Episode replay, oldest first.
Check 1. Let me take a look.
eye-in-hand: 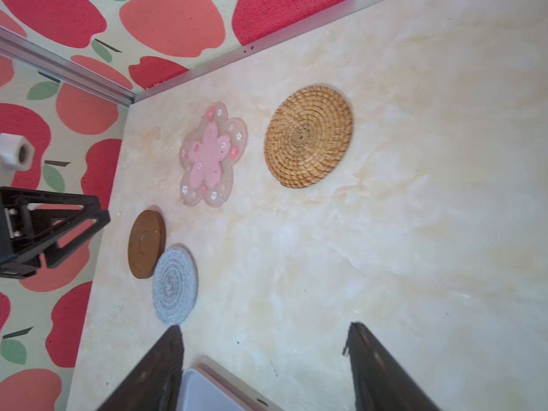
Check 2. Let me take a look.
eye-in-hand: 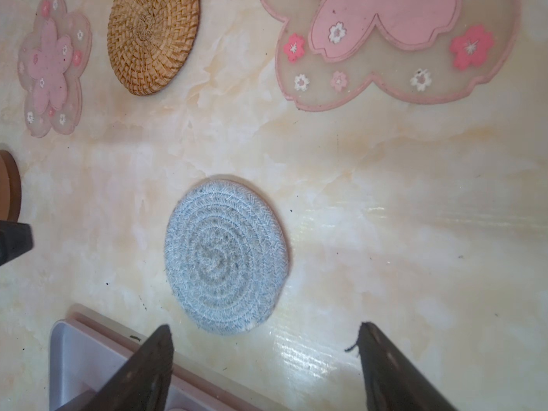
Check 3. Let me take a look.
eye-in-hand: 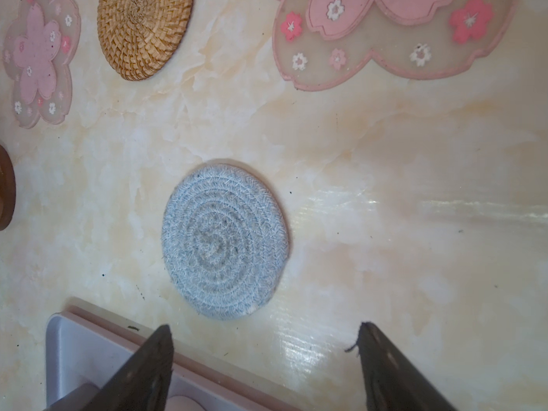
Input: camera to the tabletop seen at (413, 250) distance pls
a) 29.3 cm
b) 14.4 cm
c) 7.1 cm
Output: b) 14.4 cm
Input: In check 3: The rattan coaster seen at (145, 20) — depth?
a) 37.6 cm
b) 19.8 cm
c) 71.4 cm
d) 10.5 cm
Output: b) 19.8 cm
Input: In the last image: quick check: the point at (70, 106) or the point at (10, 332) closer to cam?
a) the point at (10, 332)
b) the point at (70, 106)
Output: b) the point at (70, 106)
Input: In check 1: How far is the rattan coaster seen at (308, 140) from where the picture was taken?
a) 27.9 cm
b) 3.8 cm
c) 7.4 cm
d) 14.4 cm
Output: a) 27.9 cm
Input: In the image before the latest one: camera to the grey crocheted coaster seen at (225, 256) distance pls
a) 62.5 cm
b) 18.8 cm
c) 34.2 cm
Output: b) 18.8 cm
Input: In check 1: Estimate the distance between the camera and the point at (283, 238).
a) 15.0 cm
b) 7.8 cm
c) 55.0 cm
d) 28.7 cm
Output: d) 28.7 cm
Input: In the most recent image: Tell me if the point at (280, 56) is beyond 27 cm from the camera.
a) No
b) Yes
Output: a) No
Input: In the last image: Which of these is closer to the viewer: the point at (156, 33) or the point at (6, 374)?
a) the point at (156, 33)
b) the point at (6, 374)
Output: a) the point at (156, 33)
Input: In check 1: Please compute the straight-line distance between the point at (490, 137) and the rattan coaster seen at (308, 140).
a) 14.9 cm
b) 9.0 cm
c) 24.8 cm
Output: a) 14.9 cm
